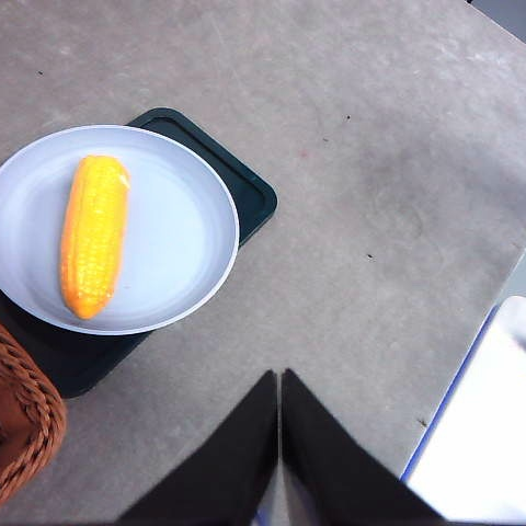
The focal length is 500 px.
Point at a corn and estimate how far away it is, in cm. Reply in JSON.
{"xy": [98, 208], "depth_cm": 39.3}
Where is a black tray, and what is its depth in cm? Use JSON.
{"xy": [76, 361], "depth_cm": 37.6}
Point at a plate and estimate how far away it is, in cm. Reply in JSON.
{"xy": [182, 230], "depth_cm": 45.2}
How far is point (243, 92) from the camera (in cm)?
56.9
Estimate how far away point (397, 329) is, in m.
0.470
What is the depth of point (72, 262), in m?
0.375
